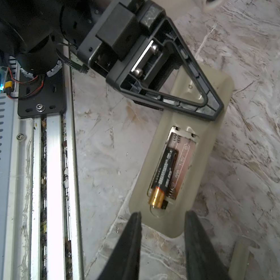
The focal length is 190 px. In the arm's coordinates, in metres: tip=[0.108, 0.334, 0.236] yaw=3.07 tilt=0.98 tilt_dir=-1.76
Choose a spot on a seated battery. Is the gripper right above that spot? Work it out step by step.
Seated battery: pixel (164, 174)
Going straight down, the gripper lands at: (147, 222)
Offset right in the picture ≈ 0.010 m
Offset up in the picture ≈ 0.031 m
Picture right, in the arm's axes = (cos(yaw), sin(yaw)) = (cos(3.07), sin(3.07)) = (-0.997, 0.072)
Picture up, in the arm's axes = (-sin(yaw), cos(yaw)) = (-0.072, -0.997)
Move = offset right × picture right + offset up × picture up = 0.010 × (-0.997, 0.072) + 0.031 × (-0.072, -0.997) = (-0.012, -0.030) m
New position = tip + move = (0.108, 0.334) + (-0.012, -0.030) = (0.096, 0.304) m
Distance to move = √((-0.012)² + (-0.030)²) = 0.032 m
Lined up (within 0.02 m)? 0.032 ≥ 0.02, so no
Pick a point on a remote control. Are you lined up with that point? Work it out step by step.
Remote control: pixel (220, 84)
Going straight down, the gripper lands at: (147, 222)
Offset right in the picture ≈ 0.051 m
Offset up in the picture ≈ 0.091 m
Picture right, in the arm's axes = (cos(yaw), sin(yaw)) = (cos(3.07), sin(3.07)) = (-0.997, 0.072)
Picture up, in the arm's axes = (-sin(yaw), cos(yaw)) = (-0.072, -0.997)
Move = offset right × picture right + offset up × picture up = 0.051 × (-0.997, 0.072) + 0.091 × (-0.072, -0.997) = (-0.057, -0.087) m
New position = tip + move = (0.108, 0.334) + (-0.057, -0.087) = (0.051, 0.247) m
Distance to move = √((-0.057)² + (-0.087)²) = 0.104 m
Lined up (within 0.02 m)? 0.104 ≥ 0.02, so no
